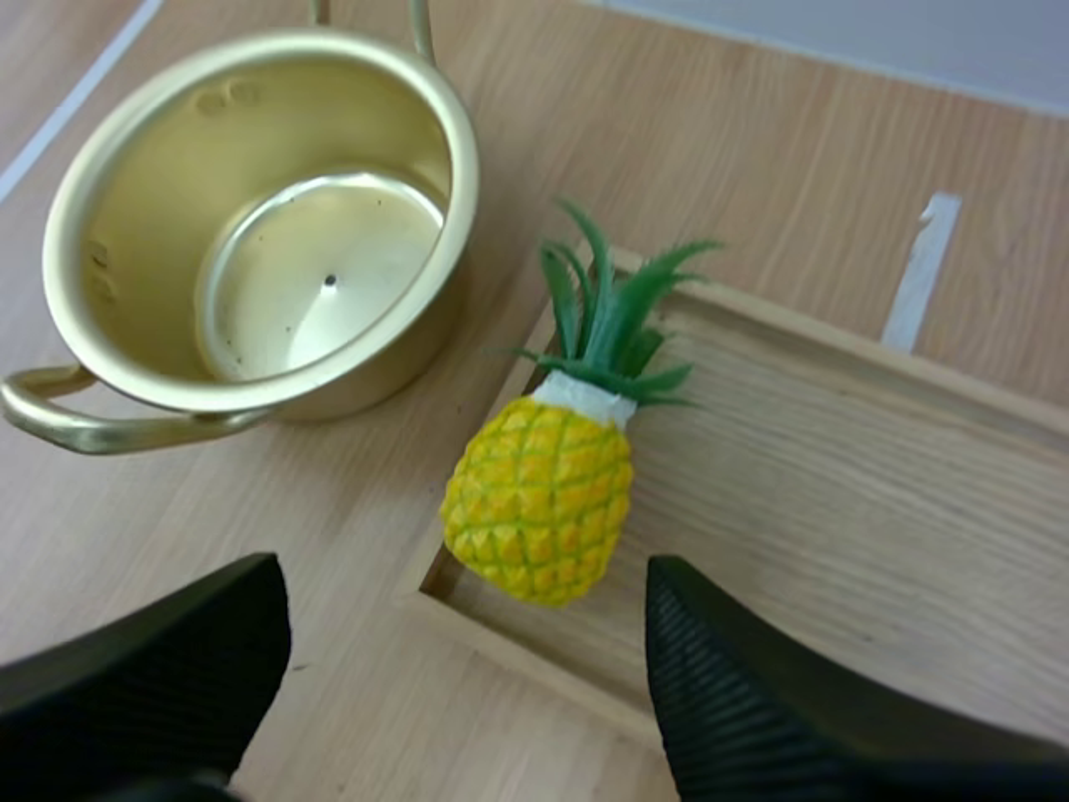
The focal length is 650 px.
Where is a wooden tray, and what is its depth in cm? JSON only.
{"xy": [871, 493], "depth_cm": 23.3}
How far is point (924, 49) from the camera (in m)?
0.296
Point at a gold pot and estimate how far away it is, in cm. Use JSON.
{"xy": [258, 229], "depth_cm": 31.2}
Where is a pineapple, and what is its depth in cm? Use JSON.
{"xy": [540, 485], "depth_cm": 18.9}
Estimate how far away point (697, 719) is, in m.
0.087
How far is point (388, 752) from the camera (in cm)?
23.2
